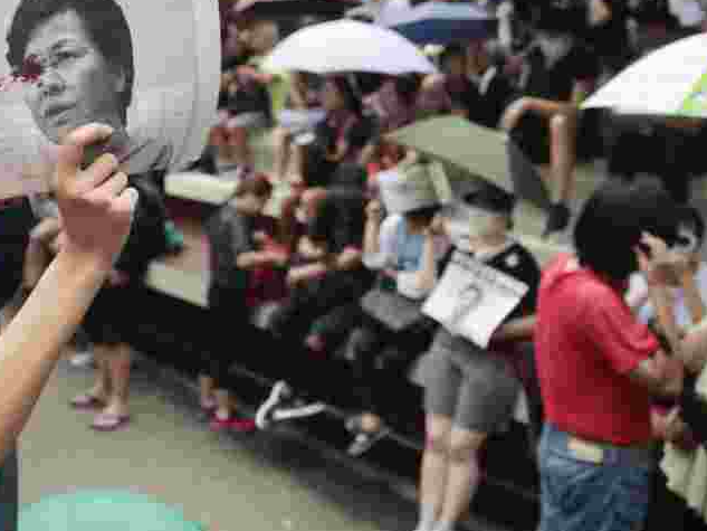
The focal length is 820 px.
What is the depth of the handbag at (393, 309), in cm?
440.2
